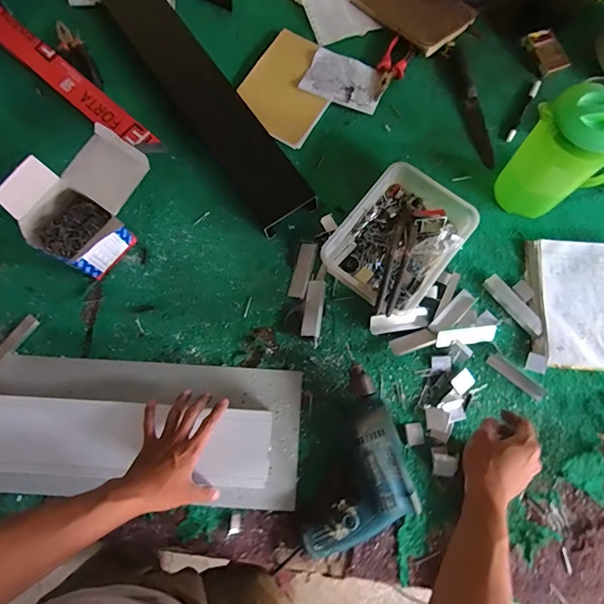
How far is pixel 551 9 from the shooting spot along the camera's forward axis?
0.81m

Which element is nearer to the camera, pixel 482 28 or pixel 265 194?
pixel 265 194

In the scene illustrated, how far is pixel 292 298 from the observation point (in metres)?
0.69

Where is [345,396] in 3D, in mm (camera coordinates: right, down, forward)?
(67, 147, 650)

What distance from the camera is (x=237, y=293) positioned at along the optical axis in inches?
27.38

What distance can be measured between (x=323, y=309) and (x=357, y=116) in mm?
377

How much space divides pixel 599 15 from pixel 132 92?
901 millimetres

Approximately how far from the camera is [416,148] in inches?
30.44

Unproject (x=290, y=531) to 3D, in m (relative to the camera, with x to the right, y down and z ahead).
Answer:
(-0.017, 0.331, 0.604)

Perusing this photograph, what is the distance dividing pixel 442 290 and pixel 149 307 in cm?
47.4

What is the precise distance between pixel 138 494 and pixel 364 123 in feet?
2.28

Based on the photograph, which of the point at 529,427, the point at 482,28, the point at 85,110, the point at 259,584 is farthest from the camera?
the point at 482,28

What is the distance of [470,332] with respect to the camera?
25.90 inches

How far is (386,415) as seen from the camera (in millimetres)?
585

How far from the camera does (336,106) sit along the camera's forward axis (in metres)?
0.78

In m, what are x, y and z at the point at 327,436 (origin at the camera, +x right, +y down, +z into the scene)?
(0.039, 0.203, 0.635)

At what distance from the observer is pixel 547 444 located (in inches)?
24.48

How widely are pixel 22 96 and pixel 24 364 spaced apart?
0.58 metres

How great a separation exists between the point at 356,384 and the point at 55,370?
46.9 cm

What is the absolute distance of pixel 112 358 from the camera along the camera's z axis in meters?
0.67

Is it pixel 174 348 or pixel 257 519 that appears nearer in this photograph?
pixel 257 519

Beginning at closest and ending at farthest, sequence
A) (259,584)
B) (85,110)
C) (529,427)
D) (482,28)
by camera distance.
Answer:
(529,427) < (259,584) < (85,110) < (482,28)

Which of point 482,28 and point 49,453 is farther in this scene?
point 482,28
